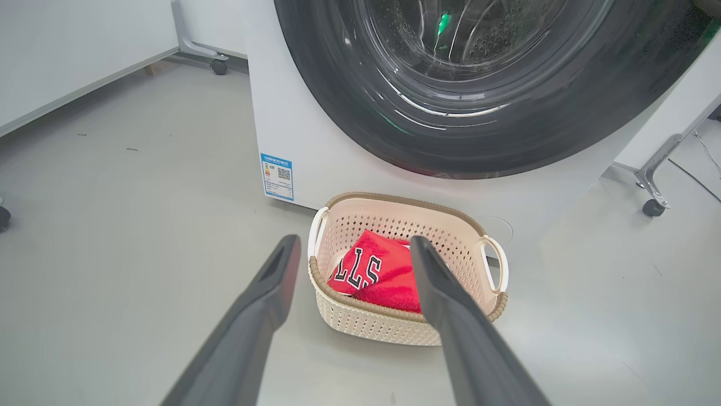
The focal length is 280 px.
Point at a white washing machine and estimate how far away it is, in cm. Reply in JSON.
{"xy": [462, 105], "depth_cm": 38.1}
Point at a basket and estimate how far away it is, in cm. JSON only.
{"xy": [399, 217], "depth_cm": 48.9}
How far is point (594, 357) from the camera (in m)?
0.487
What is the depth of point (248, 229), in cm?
50.2
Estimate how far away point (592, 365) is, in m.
0.475
